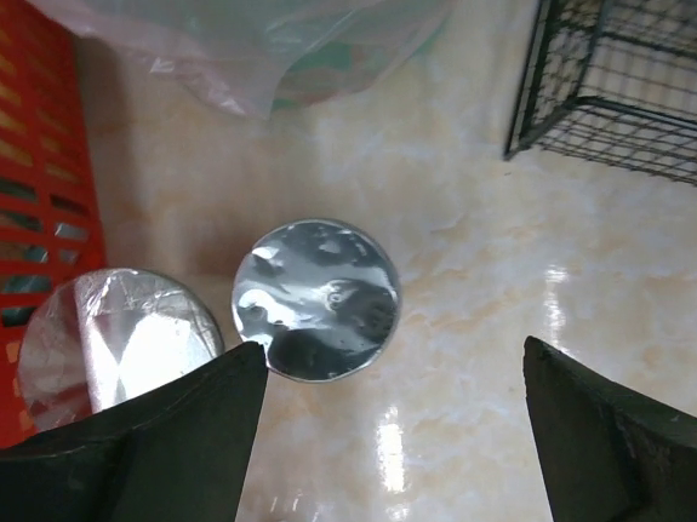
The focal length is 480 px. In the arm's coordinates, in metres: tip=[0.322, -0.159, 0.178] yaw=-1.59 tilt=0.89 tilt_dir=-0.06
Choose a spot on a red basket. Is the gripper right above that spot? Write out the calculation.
Red basket: pixel (47, 223)
Going straight down, the gripper lands at: (391, 348)
Offset right in the image ≈ -0.173 m
Offset up in the image ≈ 0.058 m
Image right, in the arm's axes = (cos(yaw), sin(yaw)) = (cos(-1.59), sin(-1.59)) = (-0.019, -1.000)
Image up, in the arm's axes = (-sin(yaw), cos(yaw)) = (1.000, -0.019)
Move = offset right × image right + offset up × image up = -0.173 × (-0.019, -1.000) + 0.058 × (1.000, -0.019) = (0.061, 0.172) m
Target = tip + move = (0.322, -0.159) + (0.061, 0.172) = (0.383, 0.013) m
Distance to move = √(0.061² + 0.172²) = 0.182 m
Lined up (within 0.02 m)? 0.182 ≥ 0.02, so no
